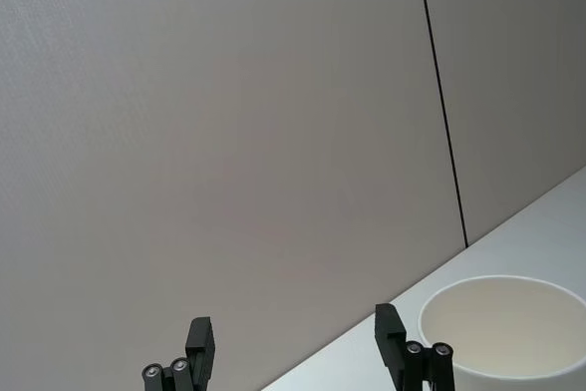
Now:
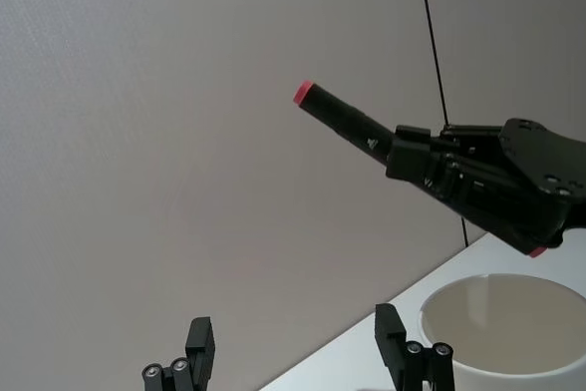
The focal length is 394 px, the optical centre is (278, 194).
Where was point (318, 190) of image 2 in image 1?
[318, 190]
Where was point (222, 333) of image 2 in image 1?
[223, 334]
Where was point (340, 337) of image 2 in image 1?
[341, 337]
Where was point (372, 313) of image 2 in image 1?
[373, 313]
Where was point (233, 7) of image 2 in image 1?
[233, 8]
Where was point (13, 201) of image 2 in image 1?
[14, 204]
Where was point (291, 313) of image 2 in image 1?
[292, 314]
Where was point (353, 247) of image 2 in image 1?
[353, 248]
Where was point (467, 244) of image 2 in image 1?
[468, 245]
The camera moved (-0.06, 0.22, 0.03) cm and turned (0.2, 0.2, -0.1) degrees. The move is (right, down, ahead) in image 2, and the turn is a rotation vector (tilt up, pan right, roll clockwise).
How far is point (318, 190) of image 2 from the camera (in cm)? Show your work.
Same point in image 1: (318, 190)
Lens distortion: small
Without the rotation = (318, 190) rotated by (-0.2, -0.2, 0.1) degrees = (317, 191)
Disparity in x = 317 - 318 = -1 px, too small to triangulate
Depth by eye: about 37.9 cm
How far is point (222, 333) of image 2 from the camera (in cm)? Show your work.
Same point in image 1: (223, 334)
Lens distortion: small
Without the rotation = (223, 334) rotated by (-0.2, -0.2, 0.1) degrees = (221, 336)
Disparity in y = 336 - 333 = 3 px, too small to triangulate
Depth by eye: about 35.0 cm
